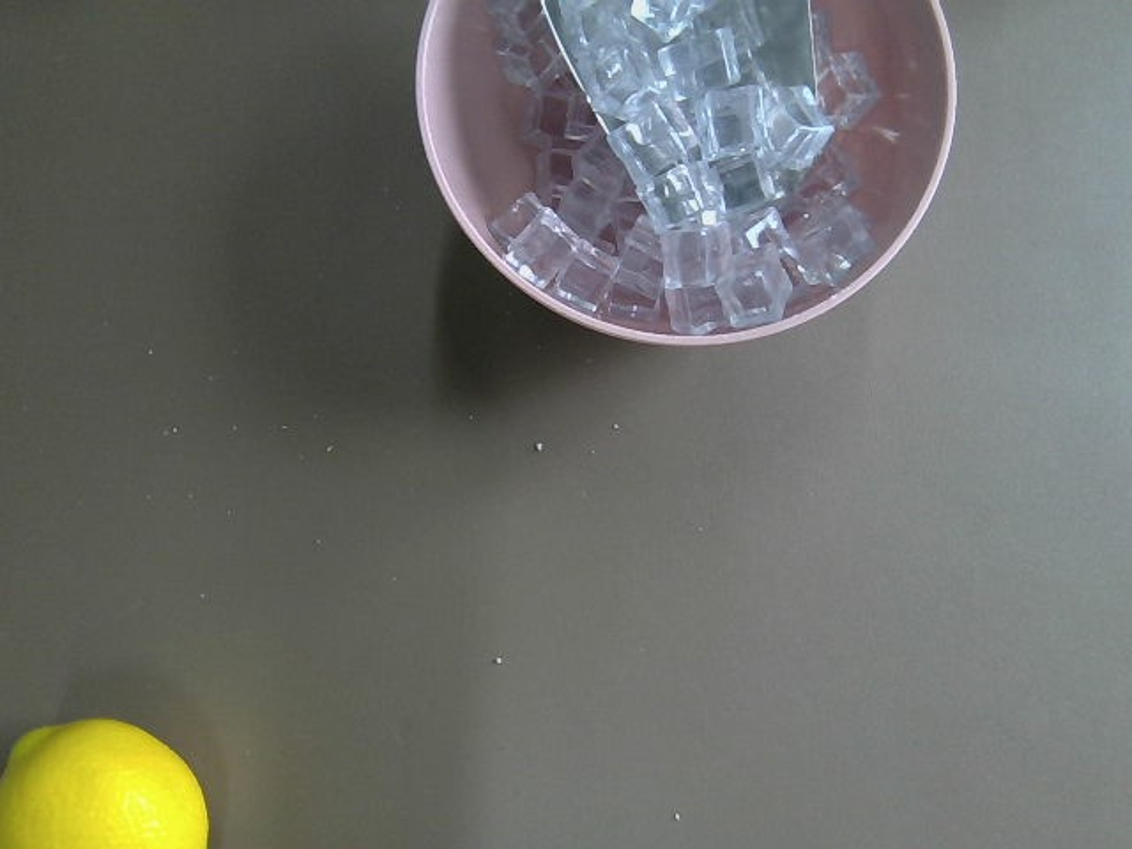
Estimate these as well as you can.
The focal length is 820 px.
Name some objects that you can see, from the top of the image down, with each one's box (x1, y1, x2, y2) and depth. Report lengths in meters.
- pink bowl: [417, 0, 957, 345]; 0.341 m
- clear ice cube: [656, 27, 741, 99]; 0.302 m
- clear ice cube: [819, 51, 881, 127]; 0.343 m
- clear ice cube: [522, 85, 573, 149]; 0.363 m
- clear ice cube: [755, 87, 835, 172]; 0.298 m
- clear ice cube: [697, 87, 759, 159]; 0.300 m
- clear ice cube: [608, 96, 699, 184]; 0.305 m
- clear ice cube: [534, 147, 573, 205]; 0.365 m
- clear ice cube: [711, 154, 784, 216]; 0.312 m
- clear ice cube: [640, 163, 723, 228]; 0.308 m
- clear ice cube: [488, 193, 545, 251]; 0.343 m
- clear ice cube: [791, 198, 876, 287]; 0.315 m
- clear ice cube: [504, 209, 577, 288]; 0.325 m
- clear ice cube: [660, 223, 734, 288]; 0.313 m
- clear ice cube: [552, 244, 617, 313]; 0.329 m
- clear ice cube: [718, 246, 792, 329]; 0.306 m
- clear ice cube: [665, 285, 729, 336]; 0.321 m
- yellow lemon: [0, 718, 209, 849]; 0.310 m

